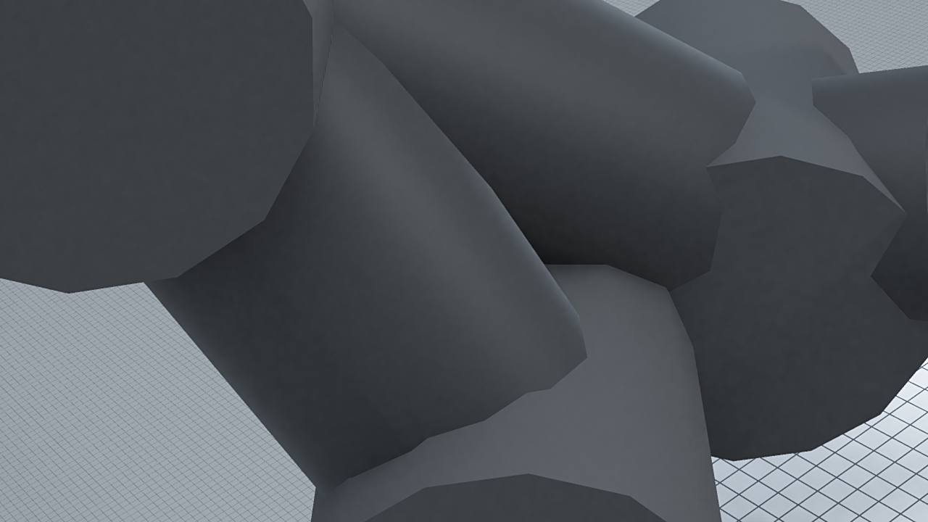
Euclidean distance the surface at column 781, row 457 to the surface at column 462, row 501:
26.5 centimeters
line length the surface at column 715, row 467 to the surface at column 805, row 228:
17.4 centimeters
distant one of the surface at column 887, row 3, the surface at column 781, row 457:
the surface at column 887, row 3
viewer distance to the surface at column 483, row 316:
38.5 centimeters
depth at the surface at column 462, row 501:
37.5 centimeters
